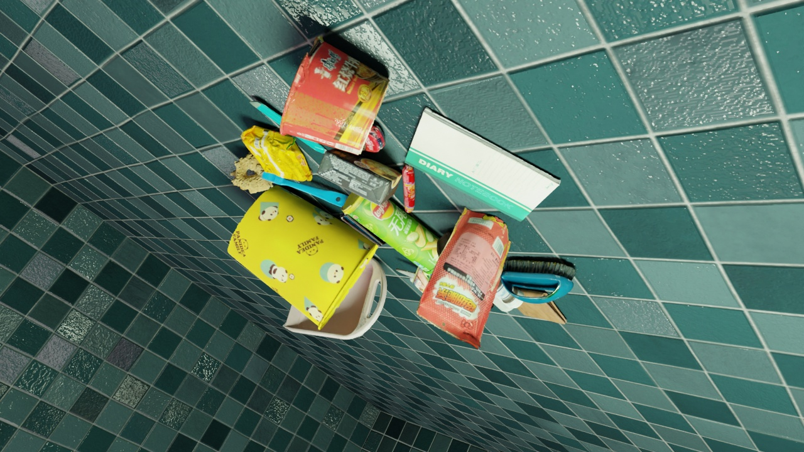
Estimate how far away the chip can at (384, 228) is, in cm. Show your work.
Opposite edges: (350, 194), (438, 259)
True size across the view ≈ 20.4 cm
Size in pixels = √((438 − 350)² + (259 − 194)²) = 109 px
Focal length ≈ 580 px
Depth = focal length × true size / size in pixels = 580 × 20.4 / 109 = 108.6 cm
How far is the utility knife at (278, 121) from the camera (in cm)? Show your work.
Opposite edges: (252, 100), (323, 153)
True size across the view ≈ 15.5 cm
Size in pixels = √((323 − 252)² + (153 − 100)²) = 89 px
Depth = focal length × true size / size in pixels = 580 × 15.5 / 89 = 101.0 cm
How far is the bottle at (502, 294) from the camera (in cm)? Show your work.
Opposite edges: (440, 237), (513, 310)
True size across the view ≈ 19.1 cm
Size in pixels = √((513 − 440)² + (310 − 237)²) = 103 px
Depth = focal length × true size / size in pixels = 580 × 19.1 / 103 = 107.6 cm
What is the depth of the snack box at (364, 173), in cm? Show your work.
Opposite edges: (321, 160), (396, 189)
True size across the view ≈ 13.1 cm
Size in pixels = √((396 − 321)² + (189 − 160)²) = 80 px
Depth = focal length × true size / size in pixels = 580 × 13.1 / 80 = 95.0 cm
